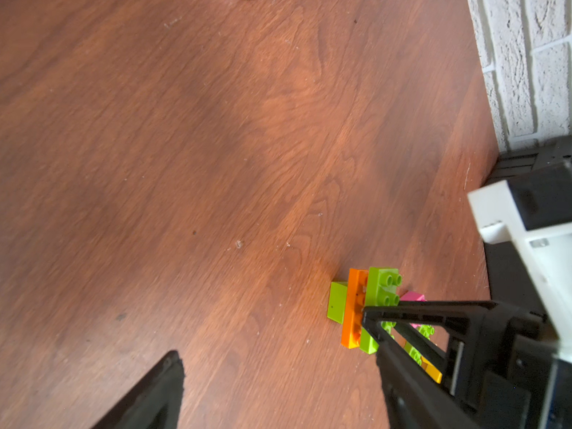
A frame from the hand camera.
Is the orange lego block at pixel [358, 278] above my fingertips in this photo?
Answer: yes
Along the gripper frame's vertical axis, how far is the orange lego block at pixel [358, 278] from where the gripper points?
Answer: down by 5.4 centimeters
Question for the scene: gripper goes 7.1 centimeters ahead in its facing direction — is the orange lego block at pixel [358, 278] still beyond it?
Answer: yes
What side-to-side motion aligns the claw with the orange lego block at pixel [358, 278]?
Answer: right by 6.6 centimeters
